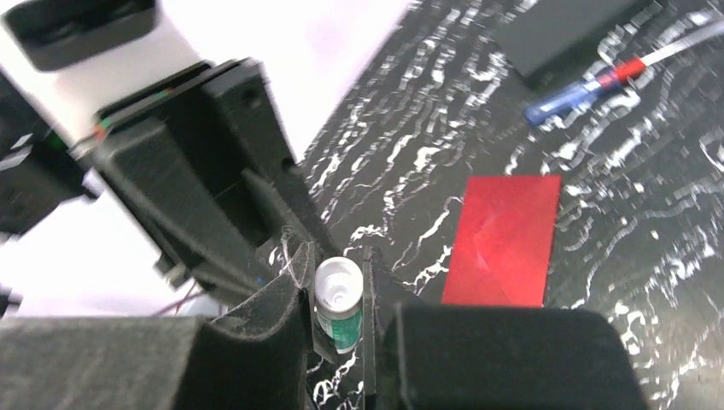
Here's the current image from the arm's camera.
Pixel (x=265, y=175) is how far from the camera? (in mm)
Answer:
156
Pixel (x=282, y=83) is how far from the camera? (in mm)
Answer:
685
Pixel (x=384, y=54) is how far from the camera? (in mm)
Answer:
680
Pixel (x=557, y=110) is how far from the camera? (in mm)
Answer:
425
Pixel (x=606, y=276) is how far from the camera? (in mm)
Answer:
344
